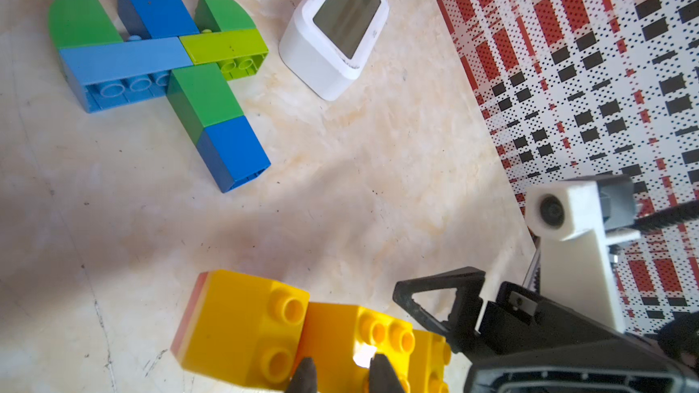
- wrist image vertical delta from the gripper axis to the blue oblong lego brick seen at [97, 64]: up by 3.5in
- remaining fingertip advance to the blue oblong lego brick seen at [97, 64]: 4.4in
- the blue oblong lego brick seen at [97, 64] horizontal offset from tool tip: left by 5.4in
